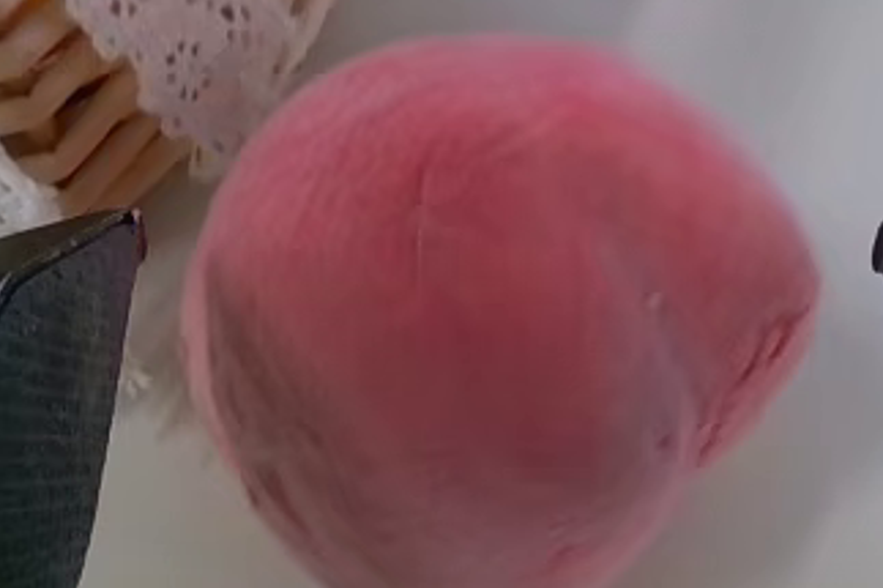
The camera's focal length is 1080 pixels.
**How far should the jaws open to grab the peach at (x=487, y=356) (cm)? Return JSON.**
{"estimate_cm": 6.4}

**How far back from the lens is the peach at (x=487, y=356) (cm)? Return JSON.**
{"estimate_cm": 11.0}

